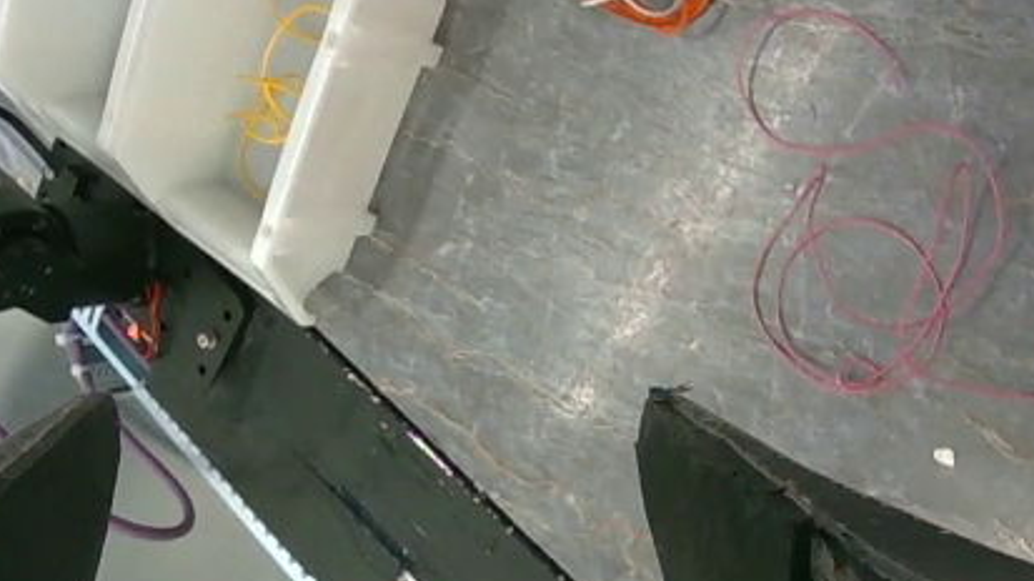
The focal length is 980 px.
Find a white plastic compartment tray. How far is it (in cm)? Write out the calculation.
Position in the image: (201, 23)
Opposite edges: (122, 42), (385, 161)
Size in the image = √((385 - 122)² + (161 - 42)²) = 289 px
Real size ≈ 13.9 cm
Depth = focal length × real size / size in the image = 980 × 13.9 / 289 = 47.1 cm
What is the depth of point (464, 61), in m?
0.454
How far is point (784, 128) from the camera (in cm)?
37.2
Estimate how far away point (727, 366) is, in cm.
39.4
